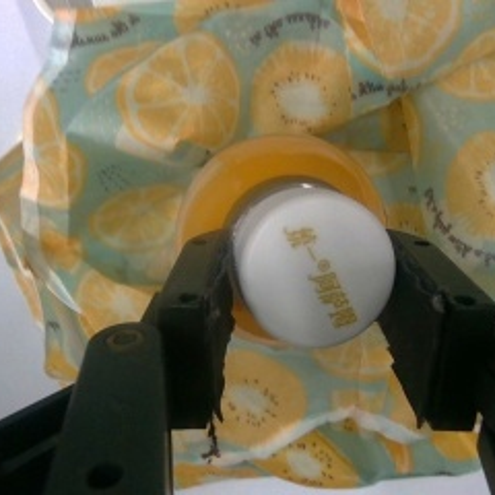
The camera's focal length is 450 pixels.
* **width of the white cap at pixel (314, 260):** 0.031 m
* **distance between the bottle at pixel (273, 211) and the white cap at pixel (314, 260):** 0.013 m
